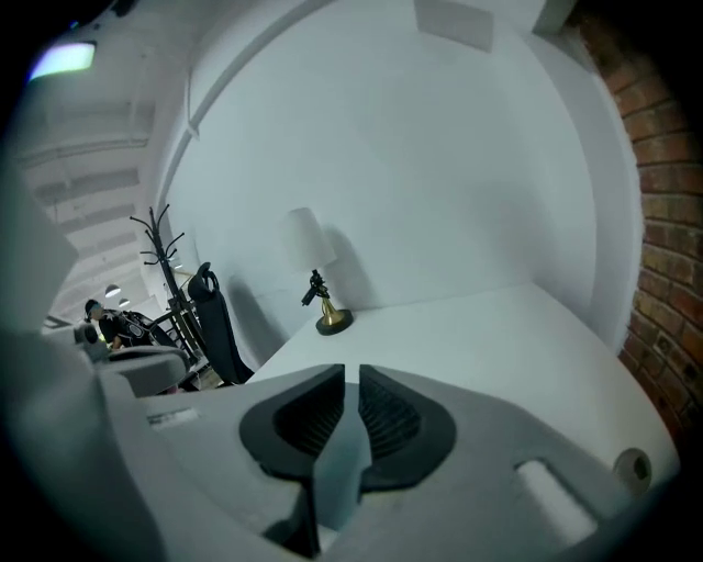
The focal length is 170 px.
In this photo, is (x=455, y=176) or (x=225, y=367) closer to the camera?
(x=455, y=176)

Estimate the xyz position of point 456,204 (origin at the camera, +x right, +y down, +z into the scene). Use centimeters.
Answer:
(29.8, -21.5, 40.4)

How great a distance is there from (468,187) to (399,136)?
248 mm

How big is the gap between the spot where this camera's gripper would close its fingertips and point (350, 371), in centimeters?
28.2

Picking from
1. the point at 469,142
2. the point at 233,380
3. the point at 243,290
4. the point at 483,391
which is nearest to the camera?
the point at 483,391

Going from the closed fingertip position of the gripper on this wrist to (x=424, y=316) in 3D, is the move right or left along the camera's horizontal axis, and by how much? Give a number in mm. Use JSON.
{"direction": "right", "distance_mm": 216}

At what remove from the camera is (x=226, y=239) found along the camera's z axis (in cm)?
82.2

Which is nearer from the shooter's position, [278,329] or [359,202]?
[359,202]

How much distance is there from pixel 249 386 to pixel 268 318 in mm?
939

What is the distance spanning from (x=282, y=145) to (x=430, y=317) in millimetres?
804

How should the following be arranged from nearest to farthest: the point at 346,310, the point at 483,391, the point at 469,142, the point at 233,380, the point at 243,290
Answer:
1. the point at 483,391
2. the point at 469,142
3. the point at 346,310
4. the point at 233,380
5. the point at 243,290

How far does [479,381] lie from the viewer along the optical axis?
209mm

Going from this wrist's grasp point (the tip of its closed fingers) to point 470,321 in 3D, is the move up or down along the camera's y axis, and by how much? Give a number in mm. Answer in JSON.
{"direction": "down", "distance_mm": 48}

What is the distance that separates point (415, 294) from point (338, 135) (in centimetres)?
59.0

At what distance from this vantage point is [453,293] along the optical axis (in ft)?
1.59

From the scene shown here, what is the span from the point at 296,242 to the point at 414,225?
0.35 meters

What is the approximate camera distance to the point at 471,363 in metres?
0.25

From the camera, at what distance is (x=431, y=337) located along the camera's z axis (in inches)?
14.17

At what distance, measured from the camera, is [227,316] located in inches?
25.91

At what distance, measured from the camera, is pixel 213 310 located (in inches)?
27.23

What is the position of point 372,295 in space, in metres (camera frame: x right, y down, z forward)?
(0.077, 0.056, 0.594)

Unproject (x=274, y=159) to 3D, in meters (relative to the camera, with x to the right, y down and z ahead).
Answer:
(-0.315, -0.490, 0.554)

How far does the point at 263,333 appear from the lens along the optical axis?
3.166ft

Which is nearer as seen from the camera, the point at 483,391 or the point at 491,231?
the point at 483,391

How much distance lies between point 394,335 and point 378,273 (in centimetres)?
22.0

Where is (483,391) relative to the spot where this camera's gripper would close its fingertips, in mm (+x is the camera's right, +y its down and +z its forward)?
(213, 121, 84)

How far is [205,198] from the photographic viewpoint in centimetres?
80.1
